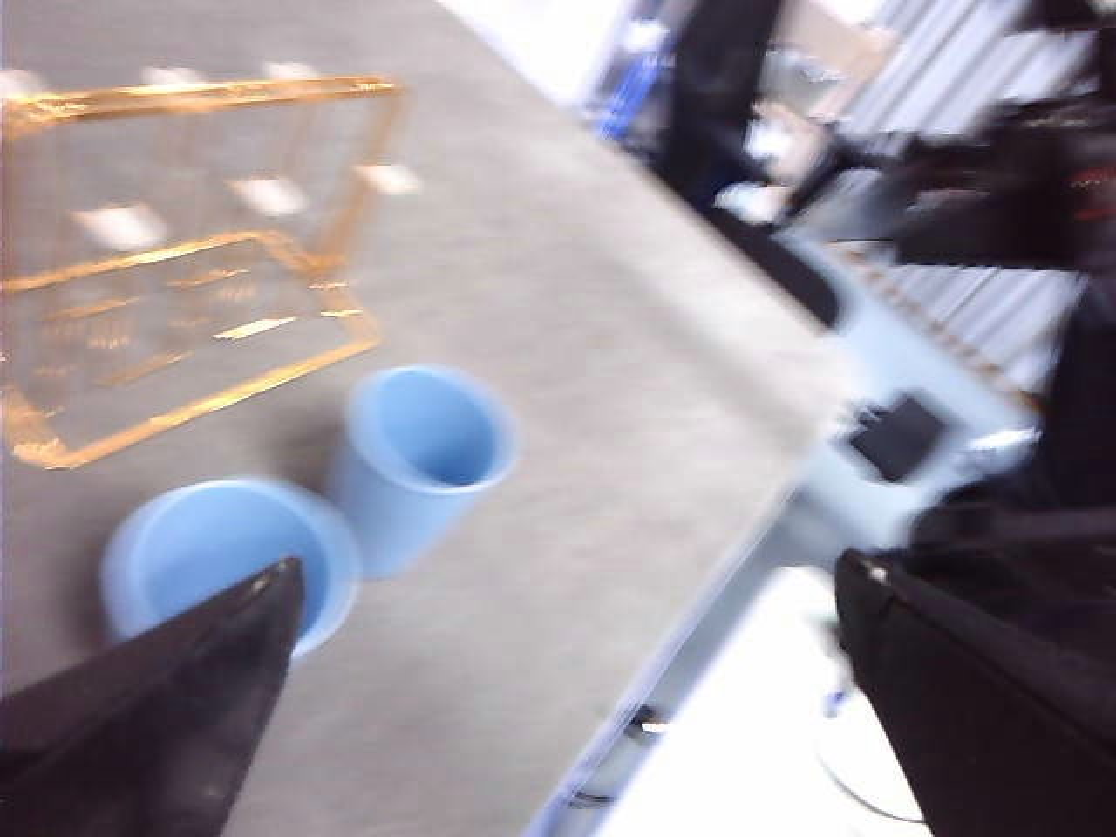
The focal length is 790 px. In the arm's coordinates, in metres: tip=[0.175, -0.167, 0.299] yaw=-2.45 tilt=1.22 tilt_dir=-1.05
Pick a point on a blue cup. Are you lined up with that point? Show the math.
Blue cup: at (428, 445)
Where the gripper would land, going straight down: below the image
Gap right in the image ≈ 0.017 m
Gap up in the image ≈ 0.253 m
Image right, in the arm's axes = (cos(yaw), sin(yaw)) = (cos(-2.45), sin(-2.45)) = (-0.770, -0.638)
Image up, in the arm's axes = (-sin(yaw), cos(yaw)) = (0.638, -0.770)
Move = gap right × image right + gap up × image up = 0.017 × (-0.770, -0.638) + 0.253 × (0.638, -0.770) = (0.148, -0.206) m
New position = tip + move = (0.175, -0.167) + (0.148, -0.206) = (0.323, -0.373) m
Length of the move = √(0.148² + (-0.206)²) = 0.254 m
Lined up (within 0.02 m)? 0.254 ≥ 0.02, so no
